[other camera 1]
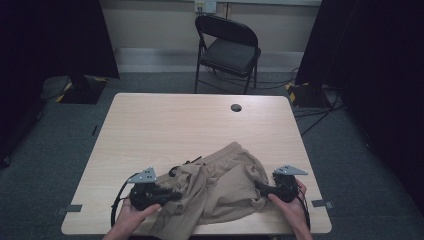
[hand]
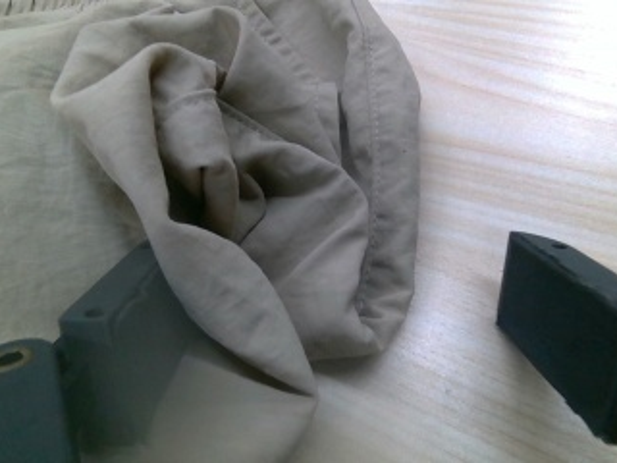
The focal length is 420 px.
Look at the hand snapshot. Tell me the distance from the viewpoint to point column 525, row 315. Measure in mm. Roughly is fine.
approximately 83mm

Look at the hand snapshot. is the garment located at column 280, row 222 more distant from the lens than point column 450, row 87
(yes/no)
no

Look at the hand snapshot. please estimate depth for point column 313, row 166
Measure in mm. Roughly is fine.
approximately 95mm

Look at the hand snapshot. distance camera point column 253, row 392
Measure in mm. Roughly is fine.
approximately 86mm

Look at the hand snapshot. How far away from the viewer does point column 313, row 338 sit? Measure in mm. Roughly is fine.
approximately 88mm

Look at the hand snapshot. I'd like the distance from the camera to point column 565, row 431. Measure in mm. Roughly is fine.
approximately 92mm

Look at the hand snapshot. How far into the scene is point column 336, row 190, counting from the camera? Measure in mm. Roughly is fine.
approximately 95mm

